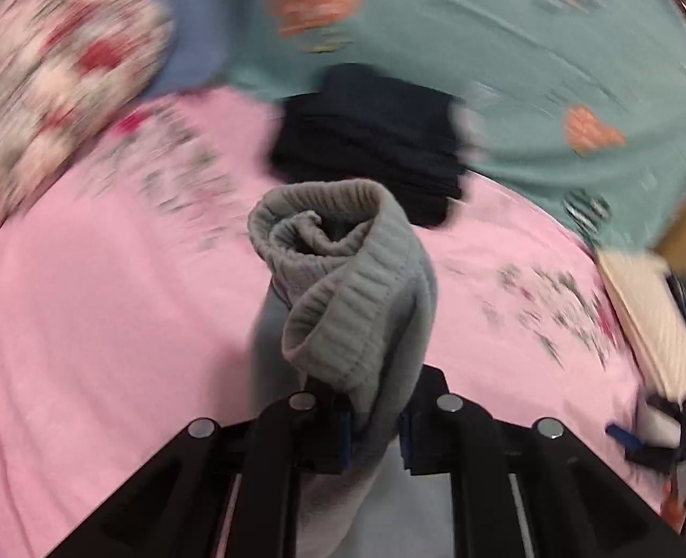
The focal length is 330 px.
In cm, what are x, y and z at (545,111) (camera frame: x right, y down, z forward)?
(37.8, -31.4, 47.9)

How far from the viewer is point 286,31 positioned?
0.436 metres

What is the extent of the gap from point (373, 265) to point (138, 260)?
268 mm

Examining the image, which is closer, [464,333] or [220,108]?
[464,333]

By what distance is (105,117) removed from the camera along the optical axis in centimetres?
32.4

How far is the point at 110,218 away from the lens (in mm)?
274

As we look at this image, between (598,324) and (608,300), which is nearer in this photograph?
(598,324)

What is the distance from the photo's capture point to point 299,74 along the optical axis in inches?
19.59

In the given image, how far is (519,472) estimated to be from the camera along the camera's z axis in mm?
63

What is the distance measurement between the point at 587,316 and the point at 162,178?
69.1 centimetres

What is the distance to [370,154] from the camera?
36.2 cm

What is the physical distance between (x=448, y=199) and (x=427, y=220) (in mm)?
41

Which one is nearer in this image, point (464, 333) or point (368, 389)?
point (368, 389)

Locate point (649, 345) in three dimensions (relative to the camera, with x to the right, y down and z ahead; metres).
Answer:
(0.614, 0.152, 0.442)

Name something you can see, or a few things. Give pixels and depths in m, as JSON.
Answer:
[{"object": "grey pants", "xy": [352, 290], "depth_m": 0.080}]

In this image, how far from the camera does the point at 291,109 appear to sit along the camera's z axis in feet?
1.224

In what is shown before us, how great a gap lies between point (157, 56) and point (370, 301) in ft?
1.733

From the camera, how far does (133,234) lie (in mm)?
276
